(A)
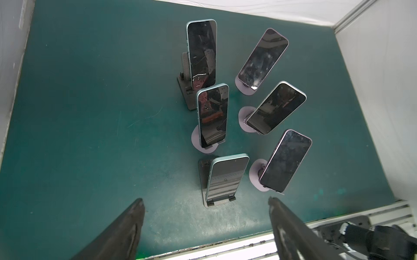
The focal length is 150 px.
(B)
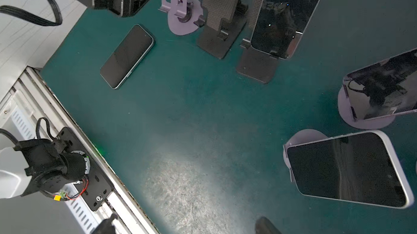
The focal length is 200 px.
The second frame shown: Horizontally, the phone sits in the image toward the left.
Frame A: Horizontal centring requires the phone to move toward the left.
